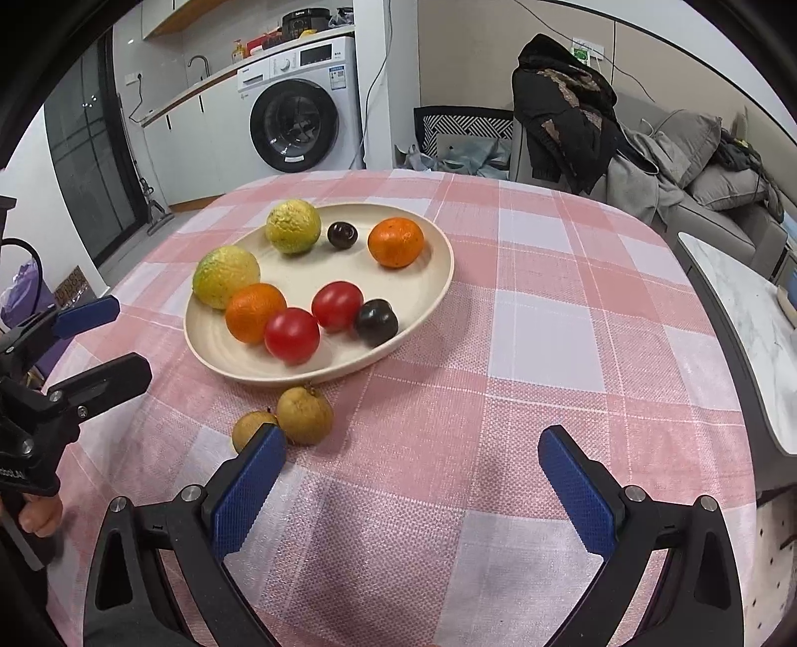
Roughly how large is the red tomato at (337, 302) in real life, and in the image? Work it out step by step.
Actual span ≈ 3.0 cm
Edge pixels: (325, 329), (347, 282)
Apparent span = √((347 - 325)² + (329 - 282)²) = 52 px
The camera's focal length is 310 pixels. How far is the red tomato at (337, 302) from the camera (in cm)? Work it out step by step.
Distance = focal length × actual span / apparent span = 310 × 3.0 / 52 = 17.9 cm
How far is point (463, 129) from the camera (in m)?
1.348
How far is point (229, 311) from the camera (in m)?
0.159
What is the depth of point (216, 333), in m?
0.184
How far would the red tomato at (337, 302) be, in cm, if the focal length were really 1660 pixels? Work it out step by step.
Distance = focal length × actual span / apparent span = 1660 × 3.0 / 52 = 95.8 cm
